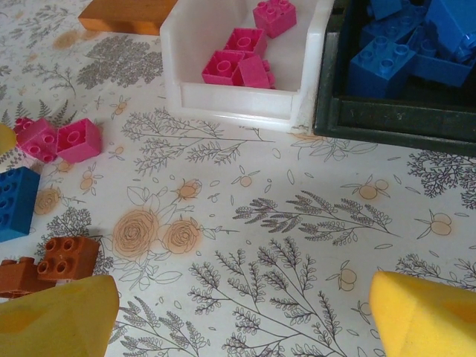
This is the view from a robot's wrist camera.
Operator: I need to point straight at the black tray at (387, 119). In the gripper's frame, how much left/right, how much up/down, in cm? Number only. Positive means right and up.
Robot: (+9.3, +2.8)
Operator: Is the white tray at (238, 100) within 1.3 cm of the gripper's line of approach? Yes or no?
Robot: no
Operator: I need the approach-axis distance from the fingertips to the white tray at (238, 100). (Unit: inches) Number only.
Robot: 6.0
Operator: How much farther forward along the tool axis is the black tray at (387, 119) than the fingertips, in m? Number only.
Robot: 0.112
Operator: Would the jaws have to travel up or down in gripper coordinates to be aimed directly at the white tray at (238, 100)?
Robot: up
